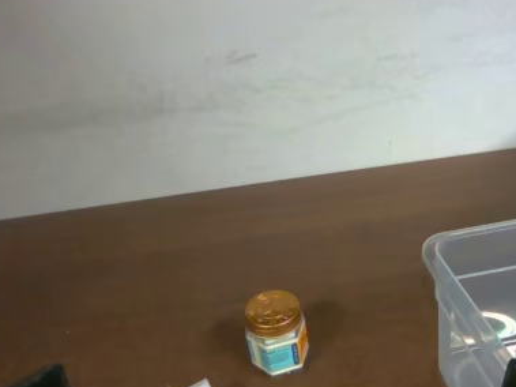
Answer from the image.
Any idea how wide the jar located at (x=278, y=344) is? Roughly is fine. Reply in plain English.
A gripper closing on the jar located at (x=278, y=344) needs an opening of about 4 centimetres.
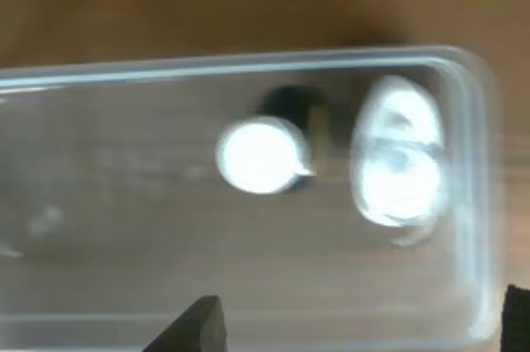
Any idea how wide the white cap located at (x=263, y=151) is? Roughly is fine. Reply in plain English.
A gripper closing on the white cap located at (x=263, y=151) needs an opening of about 4 centimetres.
